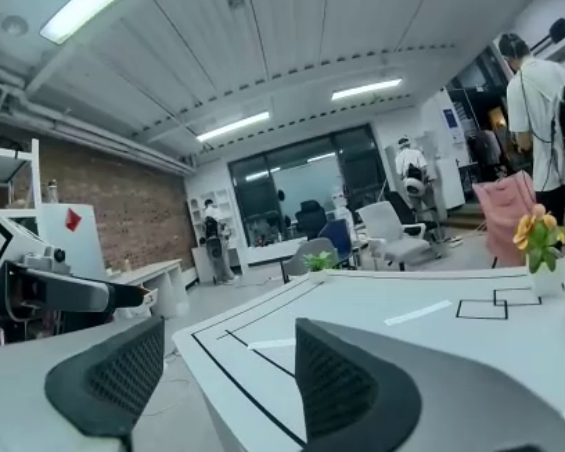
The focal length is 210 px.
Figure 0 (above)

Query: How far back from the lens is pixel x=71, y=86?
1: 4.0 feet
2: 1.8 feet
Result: 1
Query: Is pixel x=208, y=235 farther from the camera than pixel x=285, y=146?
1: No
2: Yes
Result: 1
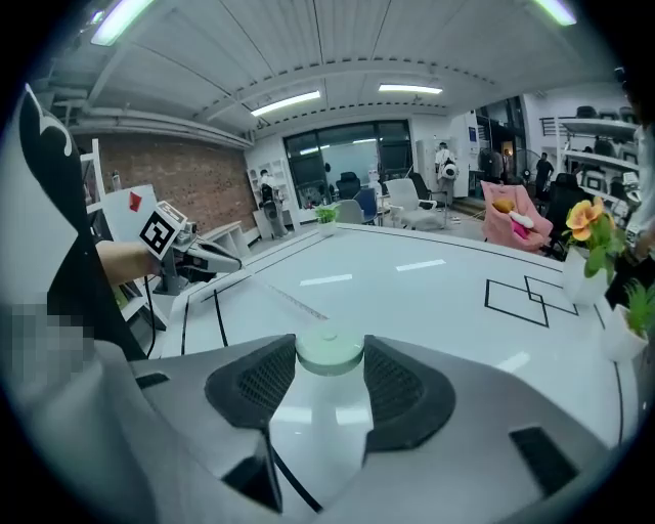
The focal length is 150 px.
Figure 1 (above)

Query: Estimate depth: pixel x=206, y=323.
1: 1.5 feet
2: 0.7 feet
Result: 2
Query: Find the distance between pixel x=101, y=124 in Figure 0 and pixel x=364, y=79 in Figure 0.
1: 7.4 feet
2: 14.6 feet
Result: 2
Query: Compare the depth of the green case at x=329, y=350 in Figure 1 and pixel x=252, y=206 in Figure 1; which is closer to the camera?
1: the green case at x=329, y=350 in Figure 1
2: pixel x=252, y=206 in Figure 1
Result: 1
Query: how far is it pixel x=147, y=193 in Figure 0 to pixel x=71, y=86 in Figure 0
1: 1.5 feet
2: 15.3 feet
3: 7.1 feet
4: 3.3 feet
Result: 3
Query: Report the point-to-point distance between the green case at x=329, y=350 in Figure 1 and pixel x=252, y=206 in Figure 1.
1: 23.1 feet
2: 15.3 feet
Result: 2
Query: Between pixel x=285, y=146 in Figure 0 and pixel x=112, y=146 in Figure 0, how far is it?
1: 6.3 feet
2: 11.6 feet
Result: 2
